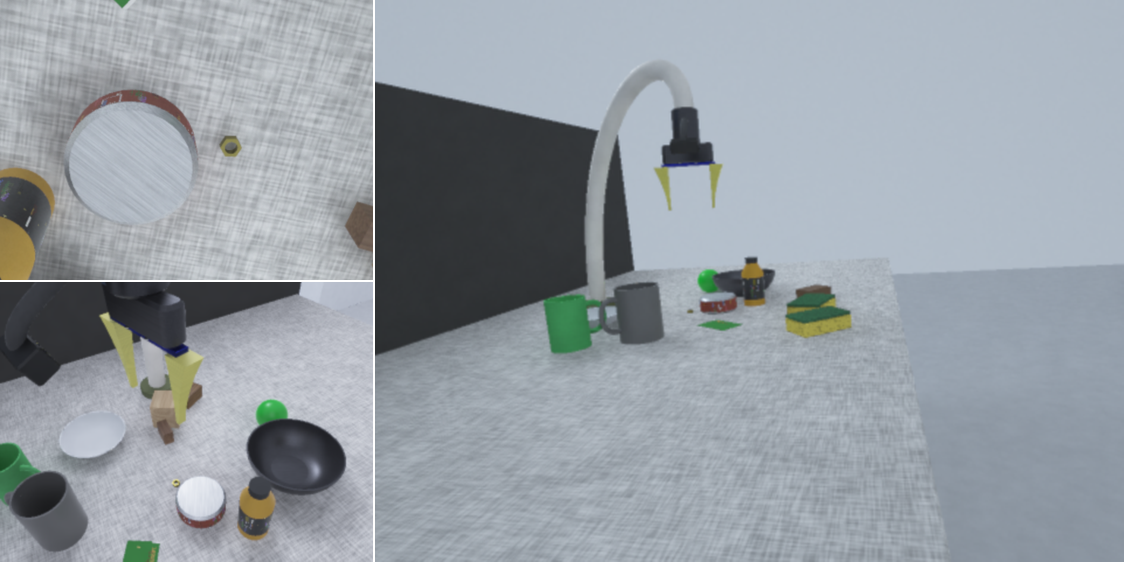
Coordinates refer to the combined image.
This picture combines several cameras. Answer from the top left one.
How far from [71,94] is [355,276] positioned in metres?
0.254

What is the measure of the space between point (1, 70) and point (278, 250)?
0.235 m

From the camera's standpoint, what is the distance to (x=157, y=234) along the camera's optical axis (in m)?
0.395

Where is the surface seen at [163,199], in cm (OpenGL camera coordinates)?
(-1.5, -3.8, -34.5)

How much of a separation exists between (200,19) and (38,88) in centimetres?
11.3

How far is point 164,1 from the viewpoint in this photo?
335 mm

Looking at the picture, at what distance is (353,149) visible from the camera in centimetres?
37.7

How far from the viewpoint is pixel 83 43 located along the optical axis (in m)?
0.342

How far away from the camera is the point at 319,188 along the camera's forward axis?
0.387 m

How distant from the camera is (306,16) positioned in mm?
343

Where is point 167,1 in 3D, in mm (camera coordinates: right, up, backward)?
(-12, 85, -335)

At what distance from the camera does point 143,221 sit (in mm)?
351

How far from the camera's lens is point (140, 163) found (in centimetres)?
33.6

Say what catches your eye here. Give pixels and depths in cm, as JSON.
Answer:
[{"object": "nut", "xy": [230, 152], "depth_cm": 36.9}, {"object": "can", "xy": [131, 157], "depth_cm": 33.4}]
